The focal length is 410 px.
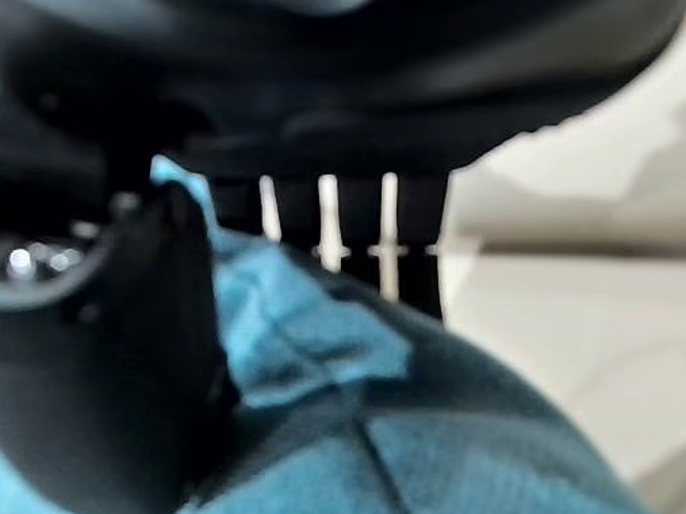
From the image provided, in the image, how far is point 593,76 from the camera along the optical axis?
56mm

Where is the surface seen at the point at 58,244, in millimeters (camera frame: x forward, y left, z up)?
(64, 43, 2)

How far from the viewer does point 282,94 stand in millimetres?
55

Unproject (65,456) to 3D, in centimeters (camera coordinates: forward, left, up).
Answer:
(7.3, 4.8, -3.5)

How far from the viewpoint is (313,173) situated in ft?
0.281

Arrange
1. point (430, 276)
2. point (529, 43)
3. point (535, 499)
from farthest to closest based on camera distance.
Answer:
1. point (430, 276)
2. point (535, 499)
3. point (529, 43)

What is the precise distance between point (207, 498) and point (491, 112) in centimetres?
9.0

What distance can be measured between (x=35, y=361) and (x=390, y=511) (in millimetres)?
64

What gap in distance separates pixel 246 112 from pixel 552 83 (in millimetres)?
43

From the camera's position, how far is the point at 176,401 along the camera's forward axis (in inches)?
3.12

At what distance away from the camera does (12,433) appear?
0.231 feet

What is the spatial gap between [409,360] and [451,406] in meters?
0.013

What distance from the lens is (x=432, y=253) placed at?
5.25 inches

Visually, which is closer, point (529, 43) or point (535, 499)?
point (529, 43)

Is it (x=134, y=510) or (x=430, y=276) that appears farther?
(x=430, y=276)

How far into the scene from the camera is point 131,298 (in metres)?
0.065

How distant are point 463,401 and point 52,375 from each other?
0.077m

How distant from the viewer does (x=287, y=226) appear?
13.4cm

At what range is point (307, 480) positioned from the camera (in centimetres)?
8.1

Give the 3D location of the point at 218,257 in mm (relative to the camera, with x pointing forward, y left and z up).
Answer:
(106, 32, 0)

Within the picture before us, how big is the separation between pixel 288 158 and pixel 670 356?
37.7 centimetres

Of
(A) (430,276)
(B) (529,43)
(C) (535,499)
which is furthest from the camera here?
(A) (430,276)

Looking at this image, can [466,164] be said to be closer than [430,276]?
Yes
